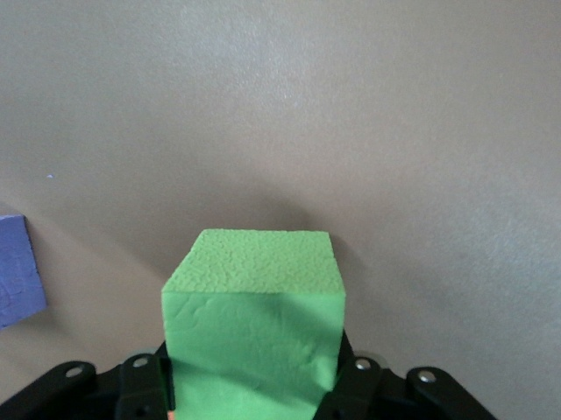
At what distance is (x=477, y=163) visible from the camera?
0.160m

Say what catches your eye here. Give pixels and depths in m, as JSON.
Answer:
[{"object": "purple cube", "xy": [17, 284], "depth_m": 0.201}, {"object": "green cube", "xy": [252, 328], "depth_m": 0.111}]

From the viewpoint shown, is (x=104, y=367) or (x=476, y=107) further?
(x=104, y=367)

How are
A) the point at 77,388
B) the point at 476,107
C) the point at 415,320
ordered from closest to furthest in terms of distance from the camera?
the point at 77,388 → the point at 476,107 → the point at 415,320

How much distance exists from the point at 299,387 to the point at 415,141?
0.395ft

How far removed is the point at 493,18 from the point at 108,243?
0.228 meters

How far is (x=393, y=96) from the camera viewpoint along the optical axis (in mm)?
160

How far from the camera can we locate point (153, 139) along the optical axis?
18.4 cm

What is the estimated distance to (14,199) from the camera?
20.6 centimetres

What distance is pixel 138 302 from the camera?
0.207m

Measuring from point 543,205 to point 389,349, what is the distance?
4.16 inches

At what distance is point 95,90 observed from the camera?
18.3 centimetres

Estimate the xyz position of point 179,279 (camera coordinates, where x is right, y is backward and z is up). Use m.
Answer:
(-0.035, -0.115, -0.022)

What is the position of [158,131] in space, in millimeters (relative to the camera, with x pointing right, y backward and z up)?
(-67, -183, 44)

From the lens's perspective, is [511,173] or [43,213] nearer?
[511,173]

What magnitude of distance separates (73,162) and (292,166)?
128 mm

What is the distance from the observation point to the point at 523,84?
150 mm

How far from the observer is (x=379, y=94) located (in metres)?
0.161
